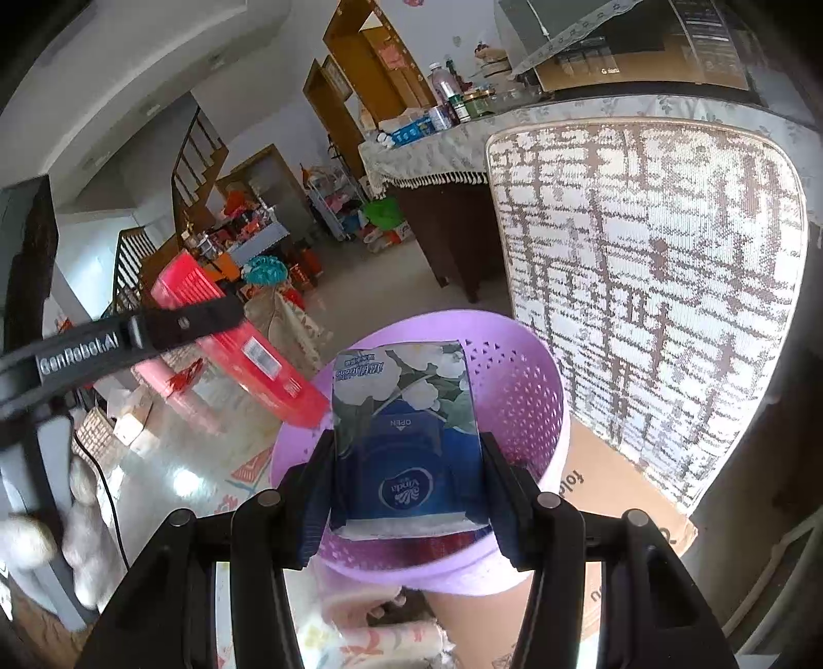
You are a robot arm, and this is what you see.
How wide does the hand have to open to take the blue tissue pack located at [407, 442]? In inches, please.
1.9 inches

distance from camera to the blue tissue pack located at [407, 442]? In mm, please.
102 millimetres

